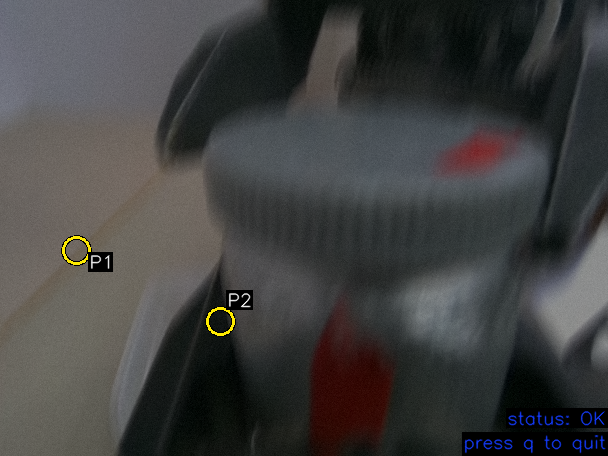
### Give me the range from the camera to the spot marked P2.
65 mm

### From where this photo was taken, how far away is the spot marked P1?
330 mm

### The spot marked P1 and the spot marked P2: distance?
324 mm

